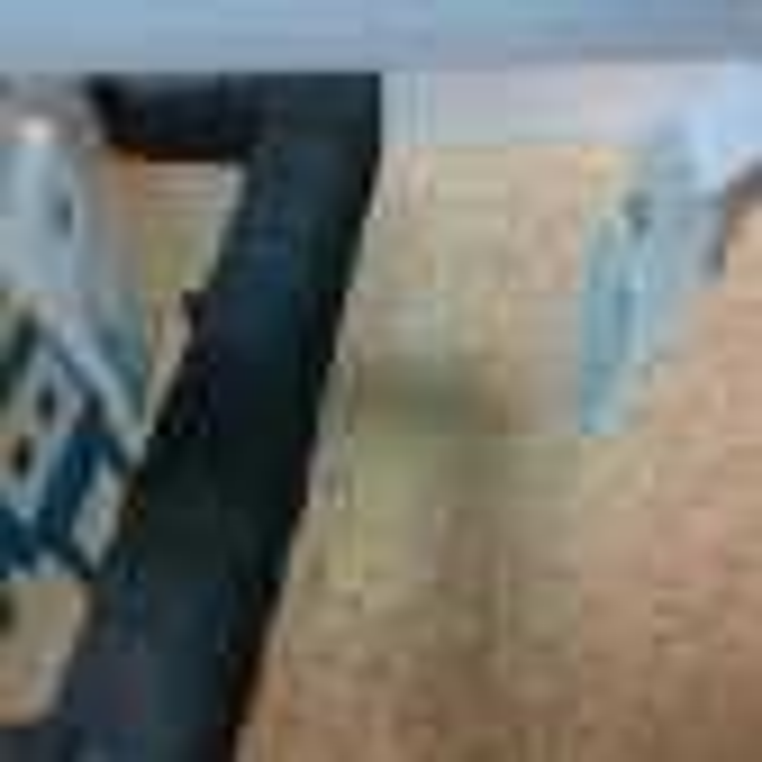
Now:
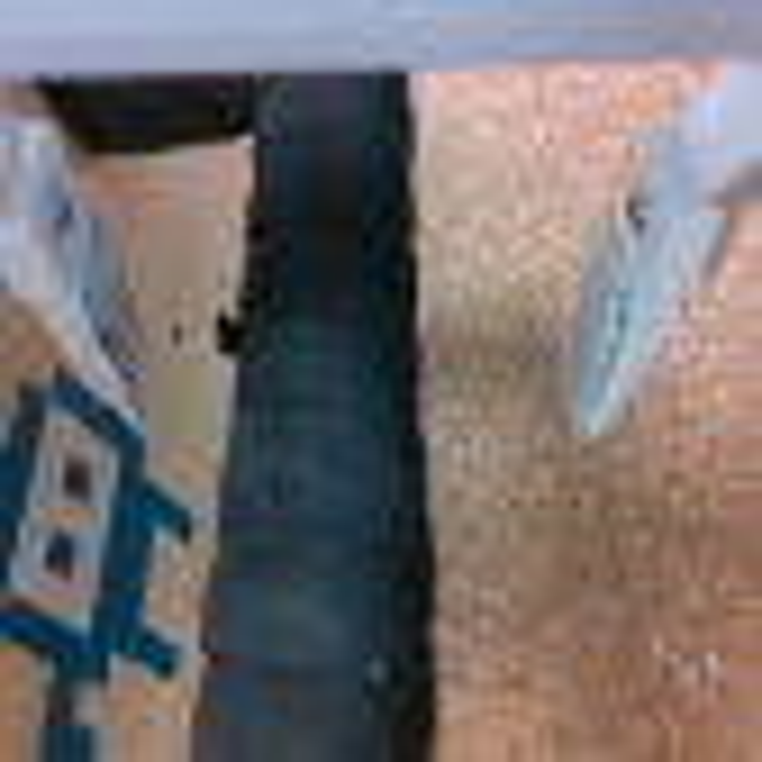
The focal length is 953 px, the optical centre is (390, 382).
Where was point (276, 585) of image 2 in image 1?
[184, 477]
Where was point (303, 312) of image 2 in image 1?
[253, 297]
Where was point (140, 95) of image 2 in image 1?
[171, 115]
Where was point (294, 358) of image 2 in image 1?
[238, 327]
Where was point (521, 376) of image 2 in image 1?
[443, 420]
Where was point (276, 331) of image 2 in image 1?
[230, 306]
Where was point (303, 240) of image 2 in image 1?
[267, 246]
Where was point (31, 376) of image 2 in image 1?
[33, 312]
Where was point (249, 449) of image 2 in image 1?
[188, 384]
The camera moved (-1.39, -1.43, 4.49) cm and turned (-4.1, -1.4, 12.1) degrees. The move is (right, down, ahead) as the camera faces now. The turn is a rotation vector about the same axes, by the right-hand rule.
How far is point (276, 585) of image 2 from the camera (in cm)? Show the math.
Same point in image 1: (184, 477)
Lens distortion: small
Without the rotation = (184, 477) rotated by (4.1, 1.4, -12.1) degrees = (226, 447)
Parallax in y = 447 - 585 = -138 px
Pixels from centre = 447 - 382 = 65 px
Depth = (focal length * move down - pixels from centre * move ahead) / parallax = (953 * (-1.43) - 65 * 4.49) / (-138) = (-1362.79 - 291.85) / (-138) = -1654.64 / (-138) = 12.0 cm
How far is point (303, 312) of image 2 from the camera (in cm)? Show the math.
Same point in image 1: (253, 297)
Lens distortion: small
Without the rotation = (253, 297) rotated by (4.1, 1.4, -12.1) degrees = (254, 257)
Parallax in y = 257 - 312 = -55 px
Pixels from centre = 257 - 382 = -125 px
Depth = (focal length * move down - pixels from centre * move ahead) / parallax = (953 * (-1.43) - (-125) * 4.49) / (-55) = (-1362.79 - (-561.25)) / (-55) = -801.54 / (-55) = 14.6 cm
